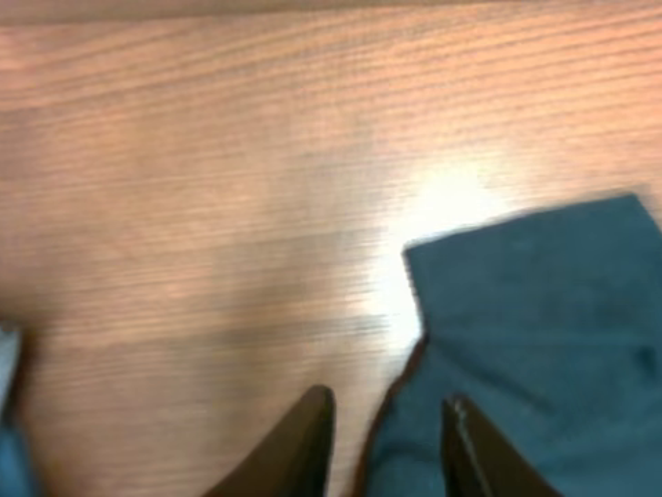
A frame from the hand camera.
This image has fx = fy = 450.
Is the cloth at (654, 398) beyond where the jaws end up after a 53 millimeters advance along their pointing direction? Yes
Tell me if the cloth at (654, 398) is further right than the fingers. Yes
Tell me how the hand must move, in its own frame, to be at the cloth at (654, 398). Right 136 millimeters / down 97 millimeters / forward 101 millimeters
